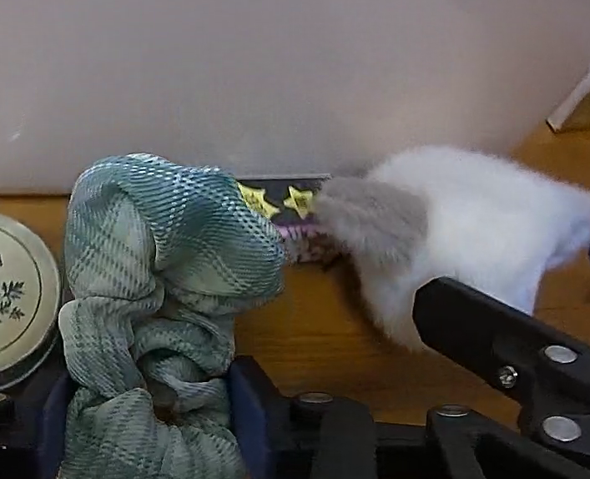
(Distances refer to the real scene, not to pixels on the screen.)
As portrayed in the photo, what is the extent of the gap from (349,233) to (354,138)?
49 mm

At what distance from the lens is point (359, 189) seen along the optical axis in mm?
167

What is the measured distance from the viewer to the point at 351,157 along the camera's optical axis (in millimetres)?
210

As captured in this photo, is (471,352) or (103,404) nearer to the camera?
(103,404)

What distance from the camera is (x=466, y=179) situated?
17.3cm

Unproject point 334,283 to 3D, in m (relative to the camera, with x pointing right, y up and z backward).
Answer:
(0.014, -0.015, -0.216)

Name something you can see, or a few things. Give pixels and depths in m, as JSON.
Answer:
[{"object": "beige plastic bin", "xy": [156, 8], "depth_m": 0.127}, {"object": "green plaid fabric scrunchie", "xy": [156, 343], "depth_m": 0.135}]

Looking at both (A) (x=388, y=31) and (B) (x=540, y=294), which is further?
(B) (x=540, y=294)

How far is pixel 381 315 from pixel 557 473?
9.7cm

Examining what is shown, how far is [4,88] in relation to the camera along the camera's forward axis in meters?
0.135

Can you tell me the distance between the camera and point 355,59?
0.531ft

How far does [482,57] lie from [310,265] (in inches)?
3.56

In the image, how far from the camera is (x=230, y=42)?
14.3cm

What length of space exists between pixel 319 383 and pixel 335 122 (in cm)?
8.0

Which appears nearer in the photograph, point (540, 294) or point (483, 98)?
point (483, 98)

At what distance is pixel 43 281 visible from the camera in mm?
152

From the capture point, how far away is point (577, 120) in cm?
34.3

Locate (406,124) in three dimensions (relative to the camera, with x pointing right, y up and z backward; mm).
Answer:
(38, 37, -202)
